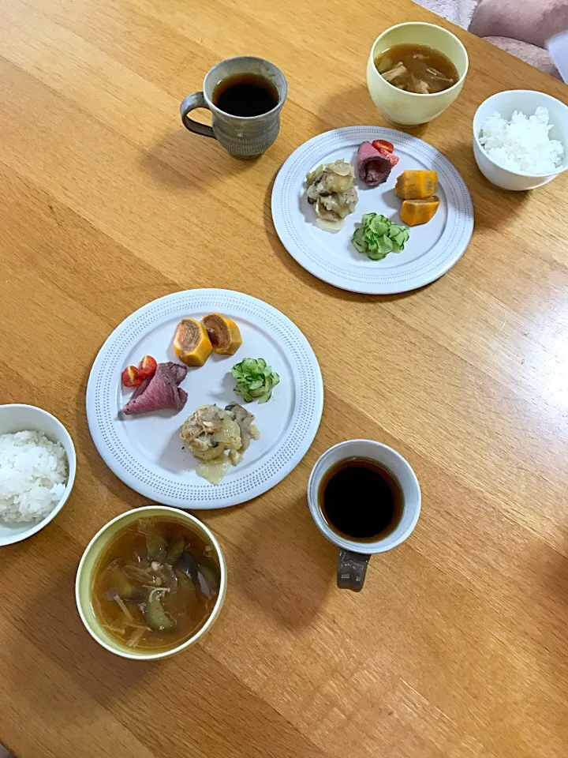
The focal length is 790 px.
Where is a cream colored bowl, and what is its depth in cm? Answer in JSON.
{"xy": [92, 562], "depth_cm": 66.3}
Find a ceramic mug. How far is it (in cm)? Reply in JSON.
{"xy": [364, 547], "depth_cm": 66.5}
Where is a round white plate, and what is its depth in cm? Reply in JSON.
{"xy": [205, 384], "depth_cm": 78.2}
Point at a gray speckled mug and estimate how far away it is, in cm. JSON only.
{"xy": [233, 125], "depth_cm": 83.0}
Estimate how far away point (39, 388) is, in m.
0.794
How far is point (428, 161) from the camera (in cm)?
87.7
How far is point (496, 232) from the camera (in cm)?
85.8
